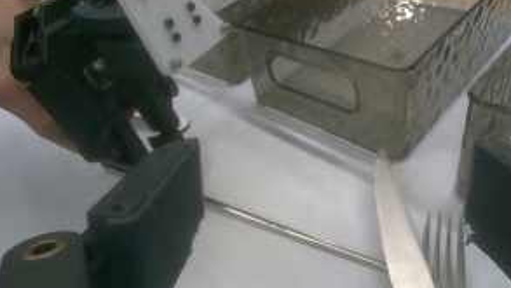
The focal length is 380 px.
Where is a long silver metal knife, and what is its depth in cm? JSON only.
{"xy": [412, 278], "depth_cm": 19.0}
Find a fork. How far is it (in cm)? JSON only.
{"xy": [447, 269], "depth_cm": 20.5}
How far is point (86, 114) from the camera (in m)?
0.197
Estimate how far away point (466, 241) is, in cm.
21.0
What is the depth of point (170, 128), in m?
0.250
